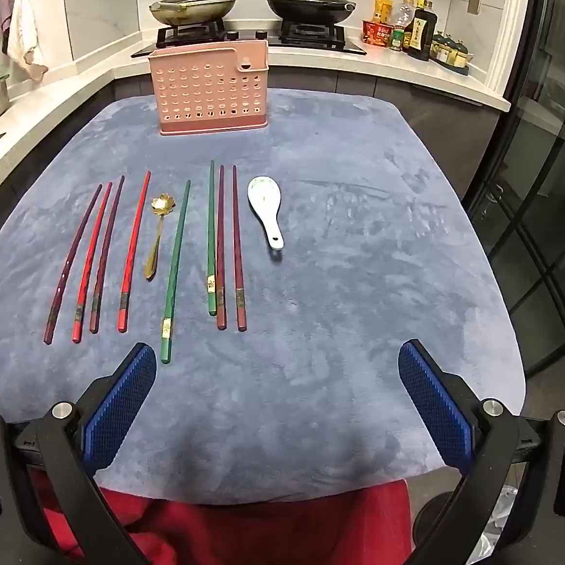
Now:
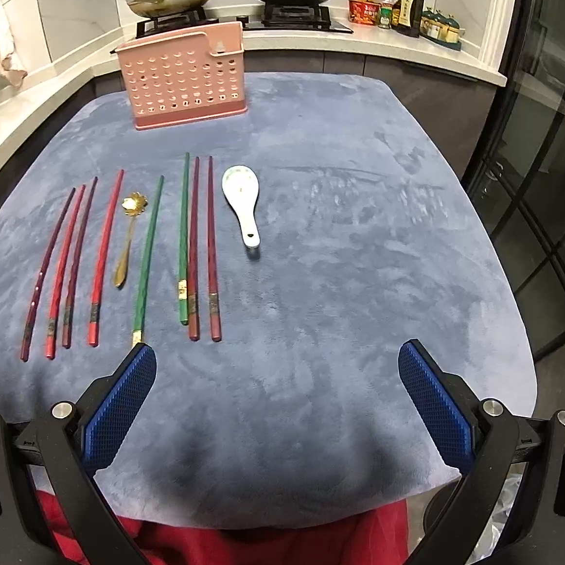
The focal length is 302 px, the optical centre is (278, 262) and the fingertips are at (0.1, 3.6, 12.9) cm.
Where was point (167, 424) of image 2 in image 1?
[195, 404]
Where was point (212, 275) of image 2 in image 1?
[238, 272]
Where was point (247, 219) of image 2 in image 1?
[271, 224]
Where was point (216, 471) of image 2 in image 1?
[240, 448]
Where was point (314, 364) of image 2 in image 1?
[329, 354]
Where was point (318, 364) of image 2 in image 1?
[333, 354]
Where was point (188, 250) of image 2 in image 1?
[215, 249]
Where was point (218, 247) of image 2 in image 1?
[243, 248]
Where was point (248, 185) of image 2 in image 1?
[271, 194]
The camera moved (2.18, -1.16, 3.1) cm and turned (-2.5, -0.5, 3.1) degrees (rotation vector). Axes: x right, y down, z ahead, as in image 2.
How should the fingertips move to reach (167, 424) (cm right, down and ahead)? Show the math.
In image 1: (195, 404)
Lens distortion: too large to triangulate
Depth by eye ≈ 18.3 cm
Right of the camera ≈ -7.9 cm
Down from the camera ≈ 11.6 cm
Offset = (right, down, depth) − fingertips = (-7.9, 11.6, 18.3) − (0.1, 3.6, 12.9) = (-8.0, 8.0, 5.4) cm
Would the fingertips close on that exact spot? no
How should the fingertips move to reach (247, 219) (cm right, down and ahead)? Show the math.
In image 1: (271, 224)
Lens distortion: small
Without the rotation = (271, 224) rotated by (2.5, 0.5, -3.1) degrees = (271, 211)
Parallax in x = 271 − 247 = 24 px
Pixels from centre = 271 − 278 = -7 px
Depth = (focal length × move right − pixels from centre × move ahead) ÷ parallax = (302 × 2.18 − (-7) × 3.1) ÷ 24 = (658.36 − (-21.7)) ÷ 24 = 680.06 ÷ 24 = 28.3 cm
Right of the camera = (x − centre x) × depth ÷ focal length = (247 − 278) × 28.3 ÷ 302 = -2.9 cm
Down from the camera = (y − centre y) × depth ÷ focal length = (219 − 262) × 28.3 ÷ 302 = -4.0 cm
Offset = (right, down, depth) − fingertips = (-2.9, -4.0, 28.3) − (0.1, 3.6, 12.9) = (-3.0, -7.6, 15.4) cm
Would the fingertips close on that exact spot? no
